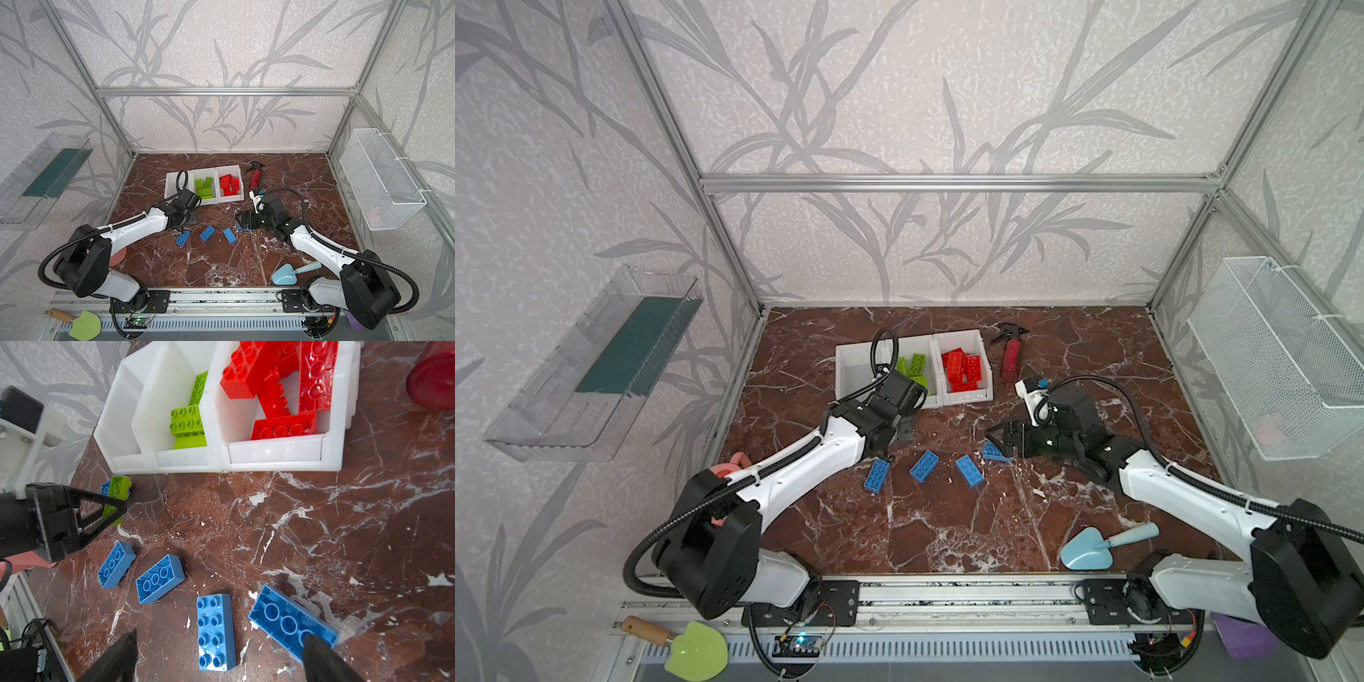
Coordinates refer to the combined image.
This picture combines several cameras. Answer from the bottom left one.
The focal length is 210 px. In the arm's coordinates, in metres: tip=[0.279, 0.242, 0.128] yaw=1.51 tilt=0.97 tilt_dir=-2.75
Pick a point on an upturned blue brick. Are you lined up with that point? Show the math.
Upturned blue brick: at (293, 620)
Going straight down, the gripper lands at: (278, 628)
Error right in the image ≈ 0.012 m
Error up in the image ≈ 0.006 m
Image right, in the arm's axes = (cos(yaw), sin(yaw)) = (cos(1.51), sin(1.51)) = (0.061, 0.998)
Image up, in the arm's axes = (-sin(yaw), cos(yaw)) = (-0.998, 0.061)
Move = error right × image right + error up × image up = 0.012 × (0.061, 0.998) + 0.006 × (-0.998, 0.061) = (-0.005, 0.012) m
Target = tip + move = (0.279, 0.242) + (-0.005, 0.012) = (0.274, 0.254) m
Length of the move = √((-0.005)² + 0.012²) = 0.013 m
Lined up (within 0.02 m)? 0.013 < 0.02, so yes
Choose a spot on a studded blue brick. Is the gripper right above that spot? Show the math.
Studded blue brick: at (216, 632)
Going straight down, the gripper lands at: (278, 628)
Error right in the image ≈ -0.061 m
Error up in the image ≈ -0.006 m
Image right, in the arm's axes = (cos(yaw), sin(yaw)) = (cos(1.51), sin(1.51)) = (0.061, 0.998)
Image up, in the arm's axes = (-sin(yaw), cos(yaw)) = (-0.998, 0.061)
Move = error right × image right + error up × image up = -0.061 × (0.061, 0.998) + (-0.006) × (-0.998, 0.061) = (0.002, -0.061) m
Target = tip + move = (0.279, 0.242) + (0.002, -0.061) = (0.281, 0.181) m
Length of the move = √(0.002² + (-0.061)²) = 0.061 m
Lined up (within 0.02 m)? 0.061 ≥ 0.02, so no
